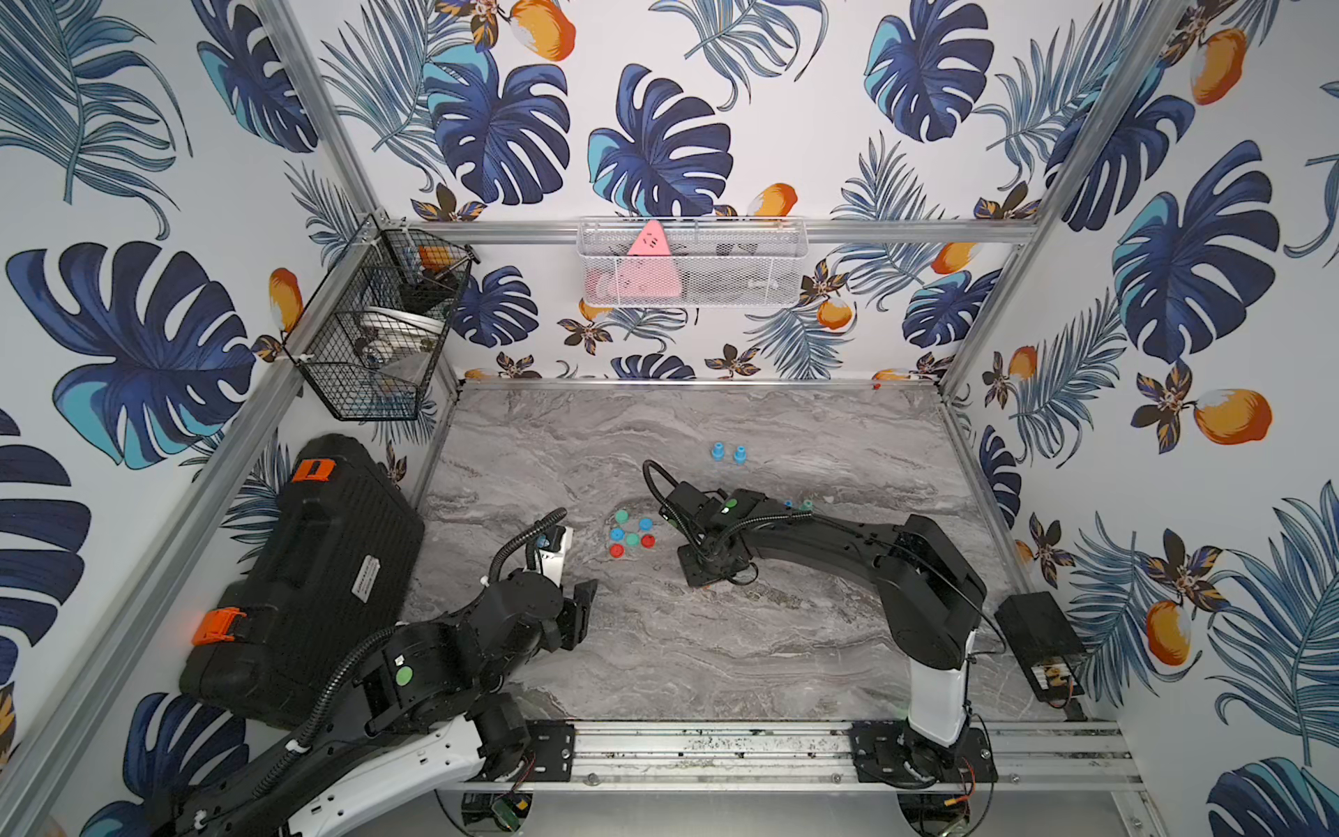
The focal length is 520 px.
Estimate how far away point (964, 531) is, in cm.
99.9
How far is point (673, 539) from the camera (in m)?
0.99
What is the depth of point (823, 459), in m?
1.11
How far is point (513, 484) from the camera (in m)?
1.07
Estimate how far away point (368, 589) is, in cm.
79.9
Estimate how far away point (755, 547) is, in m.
0.63
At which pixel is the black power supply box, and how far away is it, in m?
(1033, 624), 0.819 m
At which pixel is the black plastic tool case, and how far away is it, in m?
(336, 571), 0.729 m
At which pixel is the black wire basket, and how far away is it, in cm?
(371, 347), 84.7 cm
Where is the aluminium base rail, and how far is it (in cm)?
(611, 754), 77.3 cm
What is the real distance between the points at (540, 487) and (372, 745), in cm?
64.3
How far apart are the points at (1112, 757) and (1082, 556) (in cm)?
29.3
